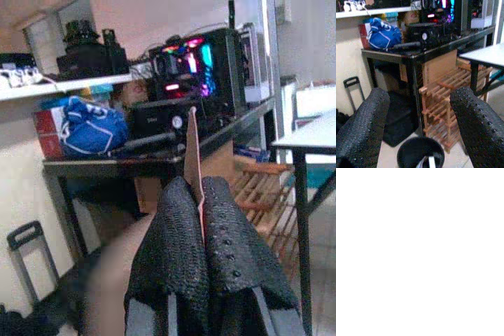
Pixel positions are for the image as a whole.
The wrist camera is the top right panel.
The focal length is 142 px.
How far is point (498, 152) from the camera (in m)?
0.058
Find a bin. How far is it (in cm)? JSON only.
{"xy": [420, 154], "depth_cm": 85.7}
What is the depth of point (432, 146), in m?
0.817
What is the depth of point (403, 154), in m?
0.820
